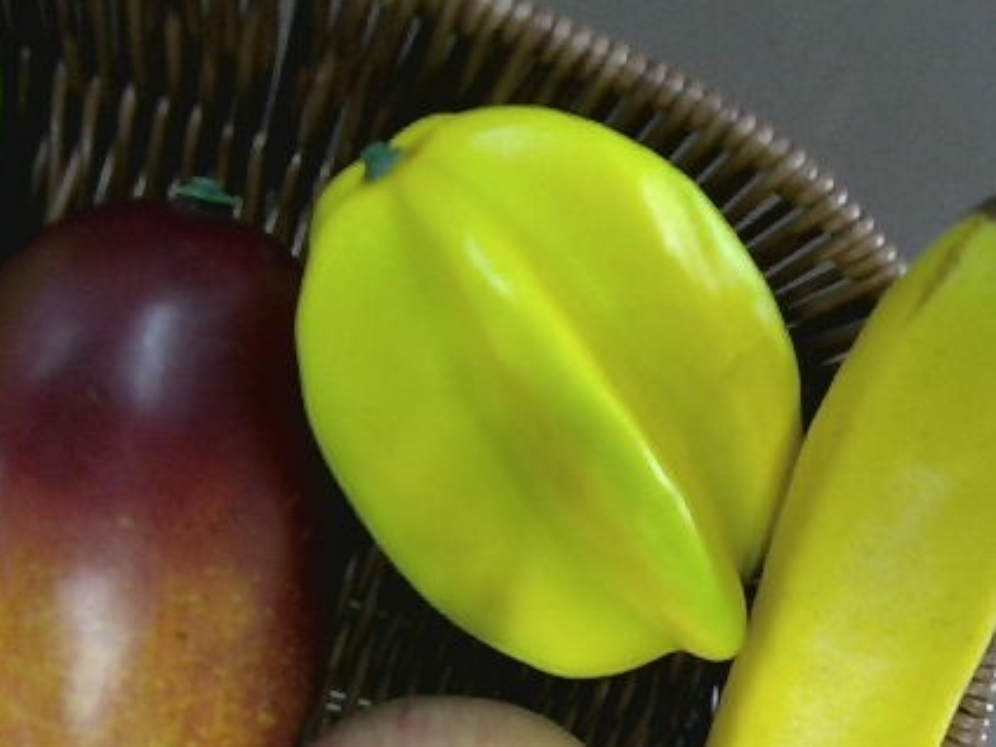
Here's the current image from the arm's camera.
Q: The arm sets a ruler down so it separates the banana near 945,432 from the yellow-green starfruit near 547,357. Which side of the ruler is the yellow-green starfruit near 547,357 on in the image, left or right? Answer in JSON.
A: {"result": "left"}
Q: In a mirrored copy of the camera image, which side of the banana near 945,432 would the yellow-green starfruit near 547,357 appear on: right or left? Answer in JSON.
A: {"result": "right"}
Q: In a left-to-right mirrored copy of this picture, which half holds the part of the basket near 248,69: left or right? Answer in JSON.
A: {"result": "right"}
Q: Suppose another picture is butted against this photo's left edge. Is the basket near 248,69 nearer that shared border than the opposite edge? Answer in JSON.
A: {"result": "yes"}
